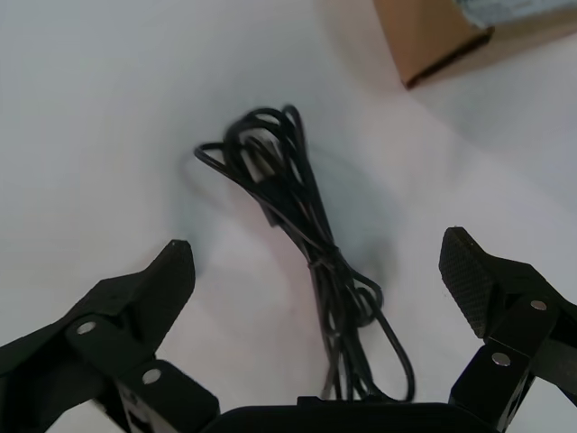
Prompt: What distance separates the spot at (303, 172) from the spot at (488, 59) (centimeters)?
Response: 12.7 cm

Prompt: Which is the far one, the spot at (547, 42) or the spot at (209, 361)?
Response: the spot at (547, 42)

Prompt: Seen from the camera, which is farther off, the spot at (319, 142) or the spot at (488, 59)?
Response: the spot at (488, 59)

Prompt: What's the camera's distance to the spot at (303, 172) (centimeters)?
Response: 16.7 cm

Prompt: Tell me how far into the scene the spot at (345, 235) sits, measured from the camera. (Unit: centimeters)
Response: 18.3 cm

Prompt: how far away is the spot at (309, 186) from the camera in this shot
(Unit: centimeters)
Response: 16.6 cm

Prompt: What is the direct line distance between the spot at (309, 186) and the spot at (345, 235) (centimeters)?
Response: 3.3 cm

